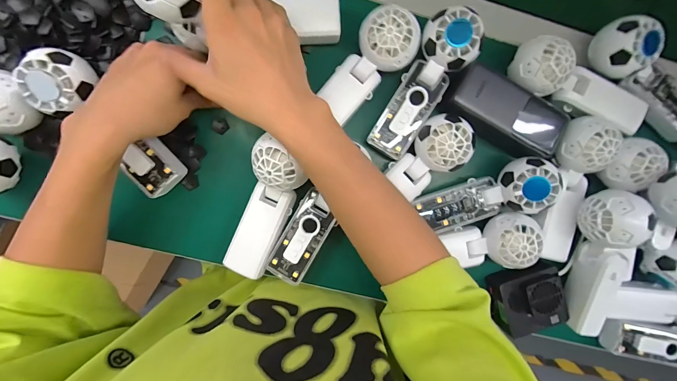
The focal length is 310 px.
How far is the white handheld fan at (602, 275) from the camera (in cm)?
35.2
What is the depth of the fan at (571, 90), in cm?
36.3
